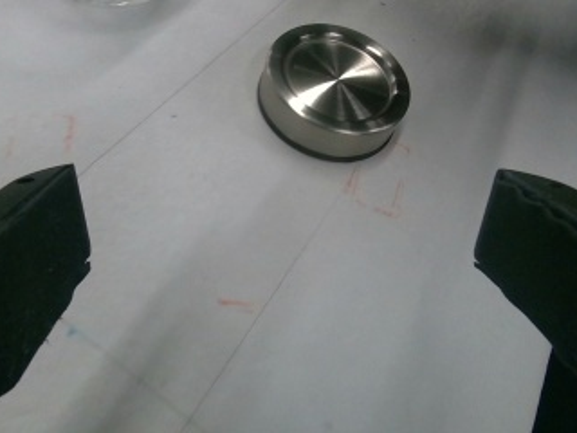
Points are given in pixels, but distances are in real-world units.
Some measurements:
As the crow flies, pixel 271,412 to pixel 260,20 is 199 mm.
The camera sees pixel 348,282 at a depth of 163 mm.
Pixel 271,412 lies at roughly 134 mm from the camera.
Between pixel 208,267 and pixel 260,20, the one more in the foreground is pixel 208,267.
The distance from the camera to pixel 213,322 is 142 mm.
